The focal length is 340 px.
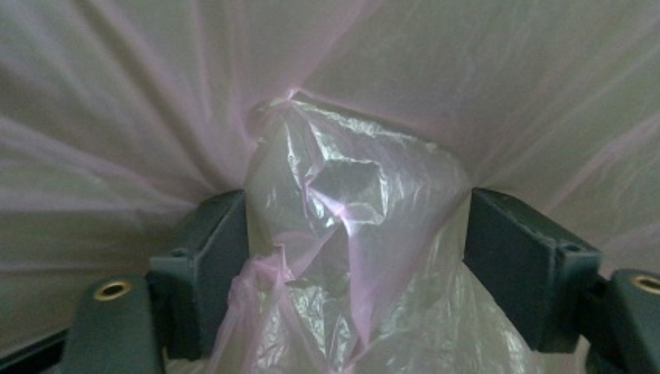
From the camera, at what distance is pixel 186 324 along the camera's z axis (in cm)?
6.9

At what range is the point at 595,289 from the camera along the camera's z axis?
0.221ft

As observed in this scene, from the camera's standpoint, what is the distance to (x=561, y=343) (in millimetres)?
72

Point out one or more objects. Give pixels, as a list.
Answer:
- bag liner [351, 234]

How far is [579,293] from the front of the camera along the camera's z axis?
68 millimetres

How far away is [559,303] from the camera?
6.9 centimetres

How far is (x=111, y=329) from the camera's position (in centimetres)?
5.4

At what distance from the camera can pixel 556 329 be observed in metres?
0.071
